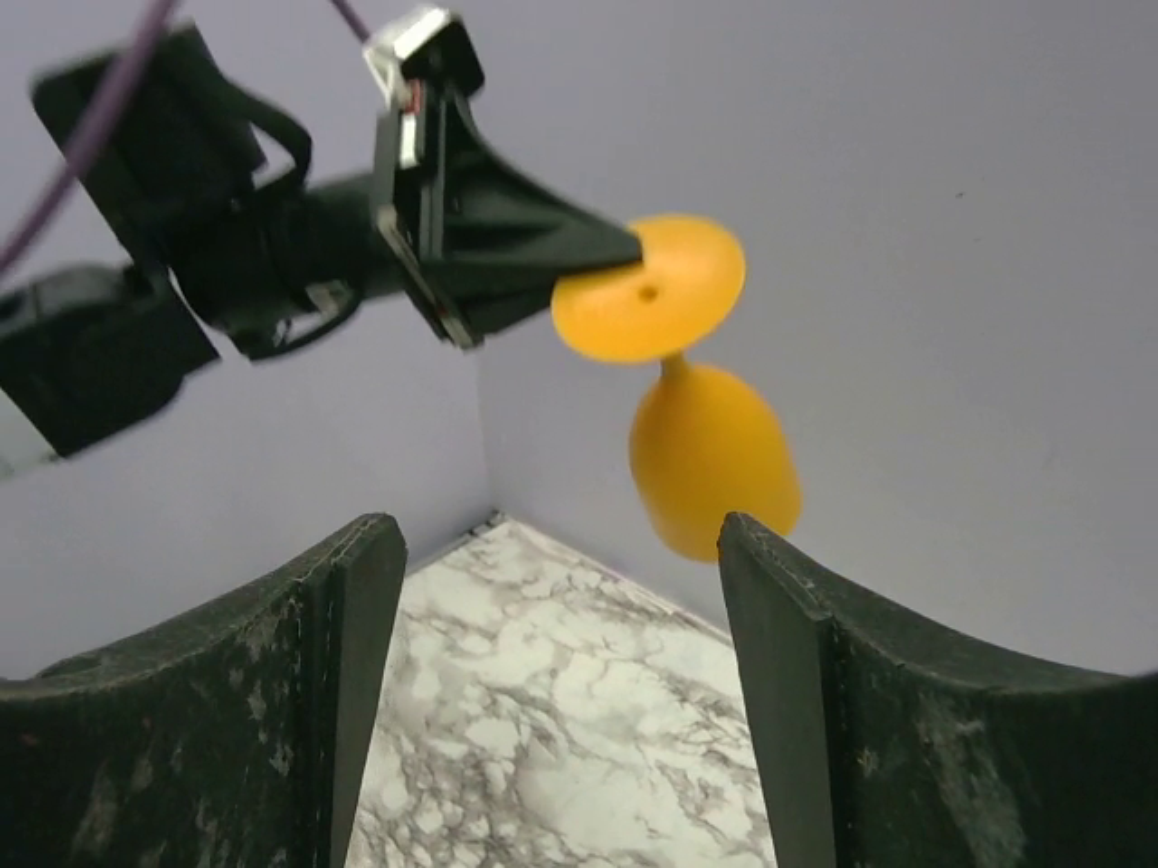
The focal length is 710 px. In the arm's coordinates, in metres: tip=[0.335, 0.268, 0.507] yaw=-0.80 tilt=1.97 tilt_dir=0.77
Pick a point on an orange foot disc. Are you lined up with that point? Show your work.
Orange foot disc: pixel (634, 315)
Spot straight below the gripper: below the image
Gap right in the image ≈ 0.024 m
Gap up in the image ≈ 0.133 m
Image right, in the arm's axes = (cos(yaw), sin(yaw)) = (cos(-0.80), sin(-0.80)) = (0.697, -0.717)
Image up, in the arm's axes = (-sin(yaw), cos(yaw)) = (0.717, 0.697)
Move = gap right · image right + gap up · image up = 0.024 · (0.697, -0.717) + 0.133 · (0.717, 0.697) = (0.112, 0.075) m
Target = tip + move = (0.335, 0.268) + (0.112, 0.075) = (0.447, 0.343) m
Length of the move = √(0.112² + 0.075²) = 0.135 m
Lined up (within 0.02 m)? 0.135 ≥ 0.02, so no
